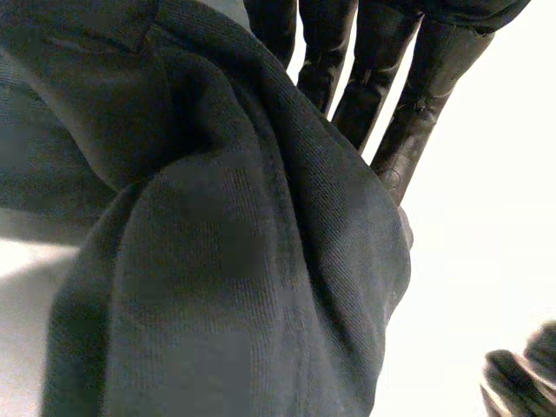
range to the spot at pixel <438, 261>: 0.504 metres
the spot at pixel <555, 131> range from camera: 0.476 metres
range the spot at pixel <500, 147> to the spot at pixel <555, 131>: 0.067 metres
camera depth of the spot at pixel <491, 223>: 0.526 metres
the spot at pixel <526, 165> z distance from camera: 0.496 metres
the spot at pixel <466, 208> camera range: 0.539 metres
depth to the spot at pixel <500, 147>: 0.508 metres
